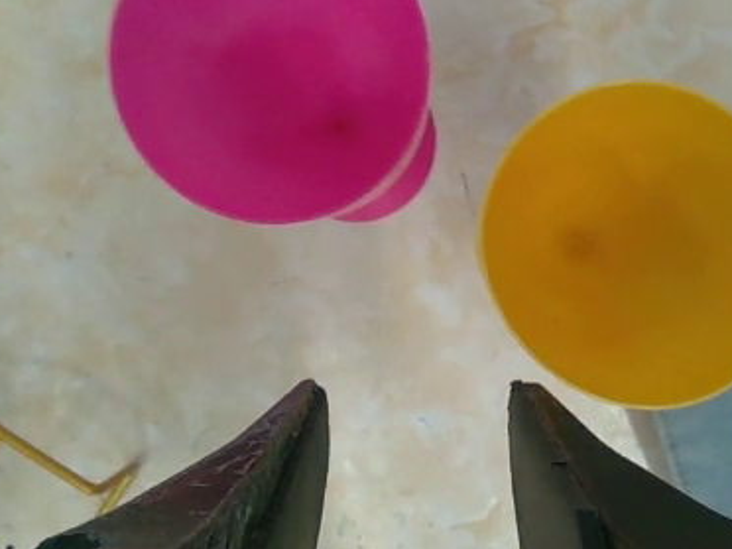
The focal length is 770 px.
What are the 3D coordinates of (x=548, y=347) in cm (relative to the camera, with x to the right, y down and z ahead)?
(5.1, 2.0, 21.1)

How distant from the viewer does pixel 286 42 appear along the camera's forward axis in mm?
267

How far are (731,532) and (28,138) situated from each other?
1.235ft

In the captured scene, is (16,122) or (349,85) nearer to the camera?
(349,85)

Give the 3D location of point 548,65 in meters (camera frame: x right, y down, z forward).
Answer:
(0.084, -0.096, 0.352)

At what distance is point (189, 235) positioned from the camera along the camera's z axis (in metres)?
0.374

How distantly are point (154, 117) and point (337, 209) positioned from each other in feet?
0.200

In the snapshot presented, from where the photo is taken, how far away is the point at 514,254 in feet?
0.801

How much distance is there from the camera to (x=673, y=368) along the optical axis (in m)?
0.213

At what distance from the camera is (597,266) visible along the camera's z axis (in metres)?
0.292

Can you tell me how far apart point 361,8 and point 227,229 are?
0.512 ft

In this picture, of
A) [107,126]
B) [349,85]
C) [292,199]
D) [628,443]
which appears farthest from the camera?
[107,126]

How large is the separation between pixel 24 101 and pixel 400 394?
226 mm

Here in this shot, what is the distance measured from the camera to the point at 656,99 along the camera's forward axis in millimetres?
194

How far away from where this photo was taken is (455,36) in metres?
0.356

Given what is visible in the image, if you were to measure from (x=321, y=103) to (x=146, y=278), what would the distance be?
0.136 metres

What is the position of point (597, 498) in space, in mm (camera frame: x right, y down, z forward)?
(26, 26, 86)

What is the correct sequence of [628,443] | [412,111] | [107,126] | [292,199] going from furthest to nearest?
1. [107,126]
2. [628,443]
3. [292,199]
4. [412,111]

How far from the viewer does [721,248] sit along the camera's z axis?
0.727 feet

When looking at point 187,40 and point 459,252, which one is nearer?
point 187,40

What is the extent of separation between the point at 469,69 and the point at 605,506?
0.299m

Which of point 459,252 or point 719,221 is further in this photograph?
point 459,252

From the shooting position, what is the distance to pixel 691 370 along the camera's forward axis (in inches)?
8.15
